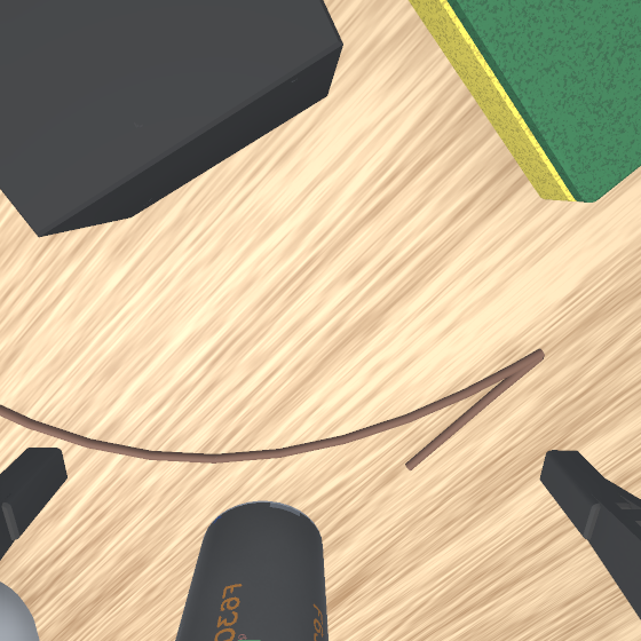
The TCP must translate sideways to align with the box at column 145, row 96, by 31 millimeters to the left.
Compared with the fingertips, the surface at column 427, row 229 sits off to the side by 42 millimeters to the right.
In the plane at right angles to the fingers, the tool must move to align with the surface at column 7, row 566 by 136 millimeters to the left and 102 millimeters down.
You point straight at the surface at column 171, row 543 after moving 63 millimeters to the left and 92 millimeters down.
